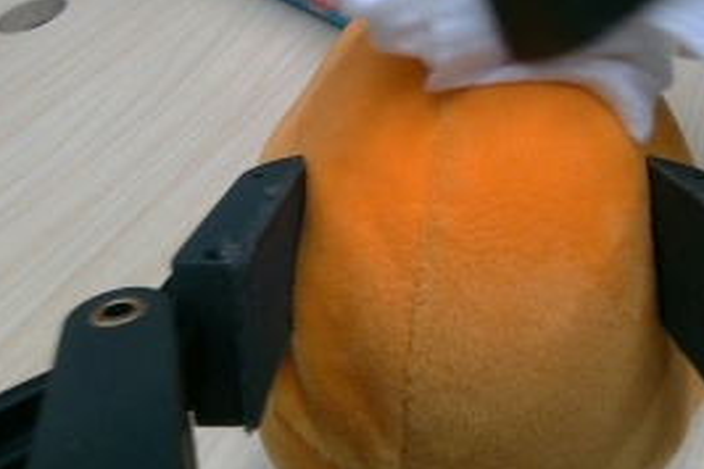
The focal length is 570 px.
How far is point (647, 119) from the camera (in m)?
0.091
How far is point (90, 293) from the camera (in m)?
0.223
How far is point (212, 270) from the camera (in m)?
0.065
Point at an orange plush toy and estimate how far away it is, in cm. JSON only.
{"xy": [486, 359], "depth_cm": 7.4}
